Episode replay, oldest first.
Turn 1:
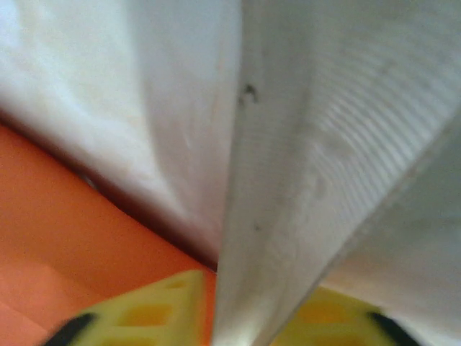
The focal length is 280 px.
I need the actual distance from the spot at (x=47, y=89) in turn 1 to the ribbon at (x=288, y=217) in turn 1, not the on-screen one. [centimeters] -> 6.4 centimetres.
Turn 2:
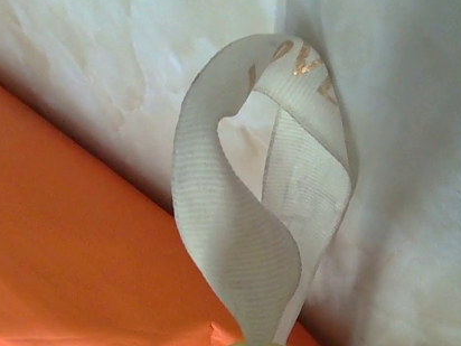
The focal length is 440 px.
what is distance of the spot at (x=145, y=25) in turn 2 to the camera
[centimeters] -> 13.3 centimetres.
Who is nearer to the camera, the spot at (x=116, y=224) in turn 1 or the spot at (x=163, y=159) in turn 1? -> The spot at (x=163, y=159) in turn 1.
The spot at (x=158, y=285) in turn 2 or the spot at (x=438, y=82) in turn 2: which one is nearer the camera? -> The spot at (x=438, y=82) in turn 2.
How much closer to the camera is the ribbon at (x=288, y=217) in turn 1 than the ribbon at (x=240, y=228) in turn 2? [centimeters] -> 2.5 centimetres.
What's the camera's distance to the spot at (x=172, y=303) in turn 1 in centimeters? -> 7.0 centimetres.
